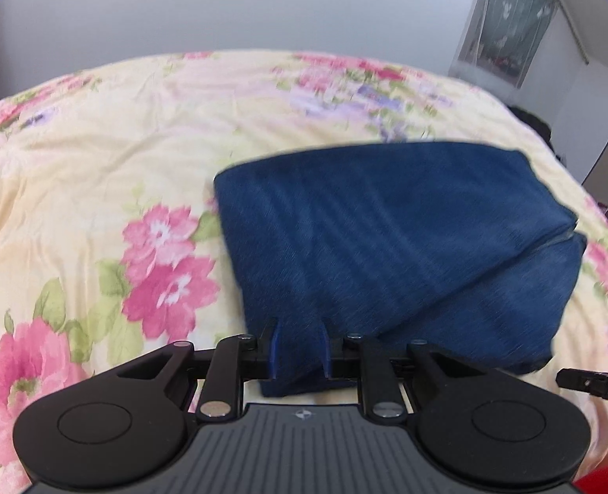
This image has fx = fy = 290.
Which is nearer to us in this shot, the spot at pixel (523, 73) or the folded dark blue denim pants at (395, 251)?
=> The folded dark blue denim pants at (395, 251), it seems.
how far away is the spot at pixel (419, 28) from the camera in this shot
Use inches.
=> Its depth is about 57.0 in.
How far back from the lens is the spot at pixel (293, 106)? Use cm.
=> It's 41.4 cm away.
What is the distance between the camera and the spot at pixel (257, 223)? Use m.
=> Depth: 0.247 m.
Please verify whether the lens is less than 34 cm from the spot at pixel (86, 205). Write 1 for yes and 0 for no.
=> 1
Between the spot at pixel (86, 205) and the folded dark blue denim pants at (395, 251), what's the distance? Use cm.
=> Somewhere around 31.5 cm.
